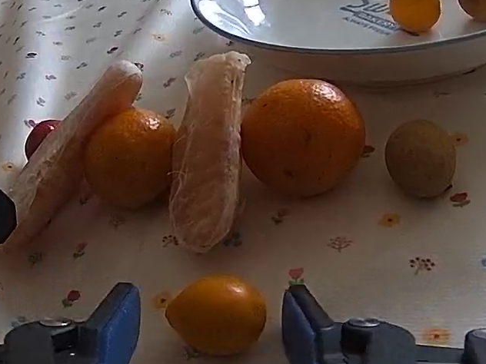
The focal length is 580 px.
Prompt: Which edge should a side-to-side scan start from, left or right, if the small orange fruit @ (301, 133) is meant to come after the brownish round fruit @ (421, 157)?
A: left
B: right
Response: B

Prompt: Quick one: tapping the brownish round fruit @ (421, 157) to move it farther from the small orange fruit @ (301, 133). right or left side, as seen in the image?
A: right
B: left
Response: B

